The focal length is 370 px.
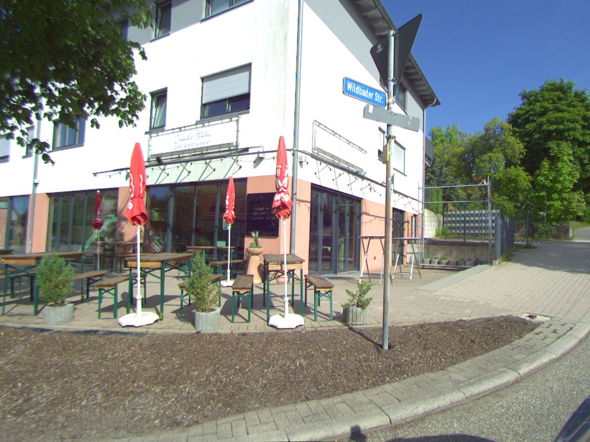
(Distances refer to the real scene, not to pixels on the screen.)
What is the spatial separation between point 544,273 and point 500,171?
695 inches

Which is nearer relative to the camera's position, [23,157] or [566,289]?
[566,289]

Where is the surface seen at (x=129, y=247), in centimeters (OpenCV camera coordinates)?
(-522, 81, 1169)

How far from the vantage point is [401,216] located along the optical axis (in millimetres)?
17024

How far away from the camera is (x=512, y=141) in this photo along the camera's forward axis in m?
24.2

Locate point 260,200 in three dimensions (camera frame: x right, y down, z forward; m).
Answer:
(-0.82, -0.47, 8.85)

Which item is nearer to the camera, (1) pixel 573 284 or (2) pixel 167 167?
(1) pixel 573 284

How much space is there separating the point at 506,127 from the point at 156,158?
23.0 meters

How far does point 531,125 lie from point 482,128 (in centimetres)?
342

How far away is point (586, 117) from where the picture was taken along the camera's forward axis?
24789mm

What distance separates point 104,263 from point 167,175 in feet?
11.9

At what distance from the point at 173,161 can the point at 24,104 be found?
11.6 feet

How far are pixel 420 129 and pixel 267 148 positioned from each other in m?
5.15

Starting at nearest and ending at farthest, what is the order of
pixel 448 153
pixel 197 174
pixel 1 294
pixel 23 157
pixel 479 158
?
pixel 1 294
pixel 197 174
pixel 23 157
pixel 479 158
pixel 448 153

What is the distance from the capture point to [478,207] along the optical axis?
2530cm

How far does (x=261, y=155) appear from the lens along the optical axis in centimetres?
881

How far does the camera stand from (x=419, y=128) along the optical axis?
4159 millimetres

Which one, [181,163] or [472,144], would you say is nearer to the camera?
[181,163]

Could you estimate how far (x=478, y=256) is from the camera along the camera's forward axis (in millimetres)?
15426

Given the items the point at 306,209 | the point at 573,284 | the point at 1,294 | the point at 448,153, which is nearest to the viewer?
the point at 1,294

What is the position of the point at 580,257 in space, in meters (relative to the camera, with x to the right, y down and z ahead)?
(9.34, 1.14, 11.73)

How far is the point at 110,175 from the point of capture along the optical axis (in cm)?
1246

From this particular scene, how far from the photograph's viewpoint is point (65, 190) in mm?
14053
